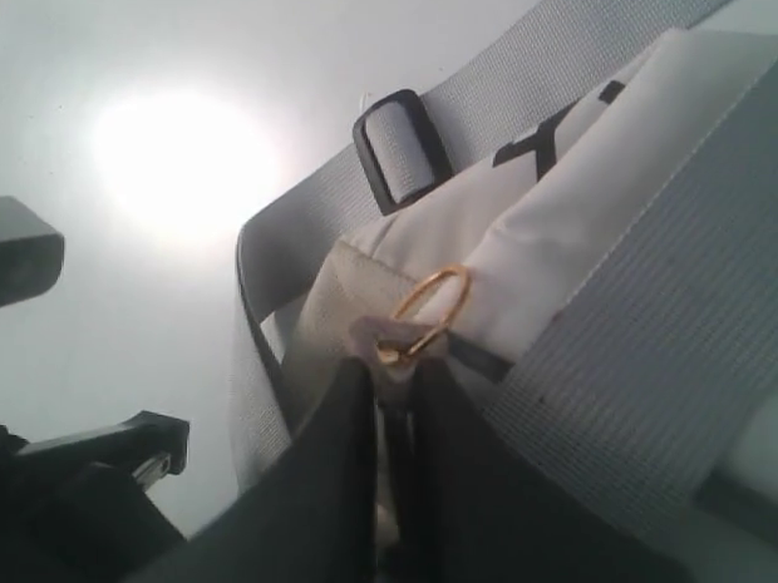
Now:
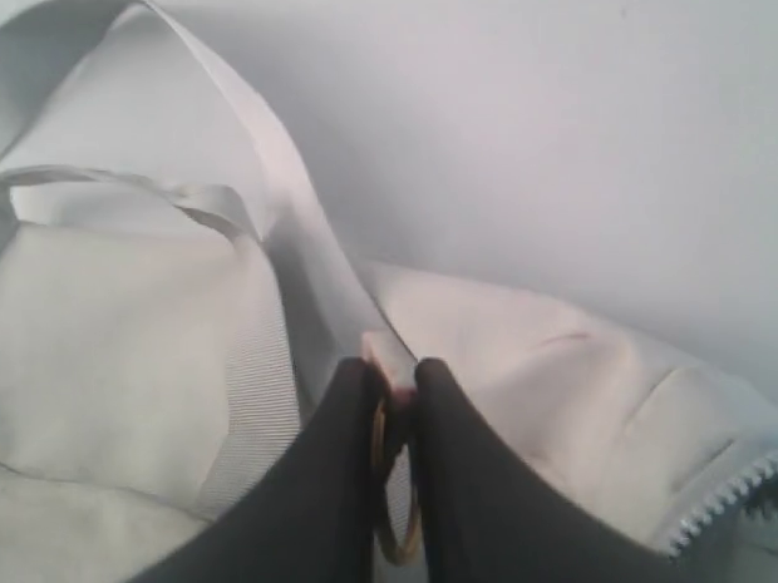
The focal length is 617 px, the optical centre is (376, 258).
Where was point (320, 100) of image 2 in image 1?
out of view
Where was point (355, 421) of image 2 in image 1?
on the gripper
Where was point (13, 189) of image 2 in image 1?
out of view
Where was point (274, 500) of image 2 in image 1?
on the gripper
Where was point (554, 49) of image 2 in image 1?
out of view
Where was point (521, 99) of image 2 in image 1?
out of view
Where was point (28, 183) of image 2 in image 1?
out of view
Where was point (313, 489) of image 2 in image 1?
on the gripper
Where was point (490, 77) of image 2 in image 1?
out of view
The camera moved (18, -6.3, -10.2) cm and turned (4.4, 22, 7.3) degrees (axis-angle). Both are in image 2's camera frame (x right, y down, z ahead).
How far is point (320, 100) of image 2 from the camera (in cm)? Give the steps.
In image 1: out of view, so can't triangulate
Estimated depth ≈ 25.0 cm
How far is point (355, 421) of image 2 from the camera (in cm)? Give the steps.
In image 1: it moves with the camera, so can't triangulate
Estimated depth ≈ 9.2 cm
